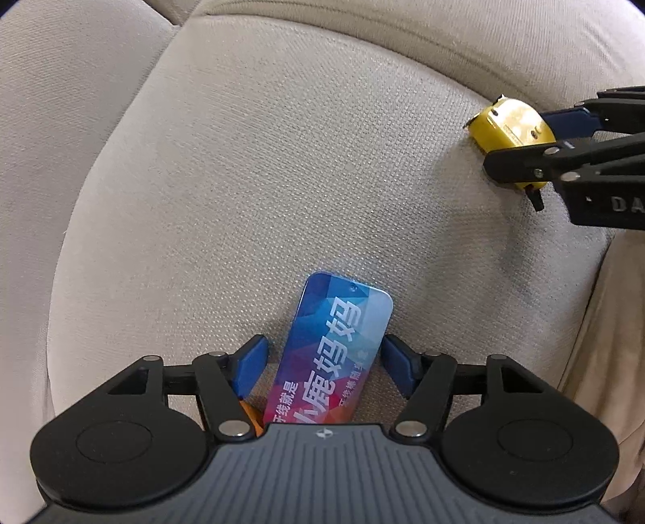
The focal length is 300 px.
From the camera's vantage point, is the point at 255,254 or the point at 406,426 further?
the point at 255,254

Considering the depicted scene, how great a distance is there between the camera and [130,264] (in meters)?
0.186

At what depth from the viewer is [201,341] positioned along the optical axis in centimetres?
17.6

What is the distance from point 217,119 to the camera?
176 mm

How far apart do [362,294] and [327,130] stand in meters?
0.103

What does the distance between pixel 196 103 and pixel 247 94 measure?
4.1 centimetres

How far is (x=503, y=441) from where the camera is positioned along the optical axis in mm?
46

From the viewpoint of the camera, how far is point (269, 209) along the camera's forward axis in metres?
0.172

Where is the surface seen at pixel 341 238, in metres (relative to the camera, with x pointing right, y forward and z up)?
(0.010, 0.166, 0.015)

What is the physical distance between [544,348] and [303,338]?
0.152 metres

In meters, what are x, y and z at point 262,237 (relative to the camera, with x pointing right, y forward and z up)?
(-0.035, 0.172, 0.016)

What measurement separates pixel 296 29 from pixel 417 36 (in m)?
0.087

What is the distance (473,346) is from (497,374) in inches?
3.33

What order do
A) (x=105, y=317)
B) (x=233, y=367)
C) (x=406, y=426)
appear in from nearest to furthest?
(x=406, y=426) → (x=233, y=367) → (x=105, y=317)

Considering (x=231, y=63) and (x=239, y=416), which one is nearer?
(x=239, y=416)

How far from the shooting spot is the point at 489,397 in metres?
0.064

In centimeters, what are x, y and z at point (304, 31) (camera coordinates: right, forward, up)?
(-1.4, 16.8, 16.9)

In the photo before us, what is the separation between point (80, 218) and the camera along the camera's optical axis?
19.6 cm

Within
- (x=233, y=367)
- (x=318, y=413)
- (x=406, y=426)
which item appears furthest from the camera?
(x=318, y=413)

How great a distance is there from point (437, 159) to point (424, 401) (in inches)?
5.50

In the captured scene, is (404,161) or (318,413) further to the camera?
(404,161)

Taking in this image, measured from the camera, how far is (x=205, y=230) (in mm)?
177

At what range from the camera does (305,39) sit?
16.8 cm
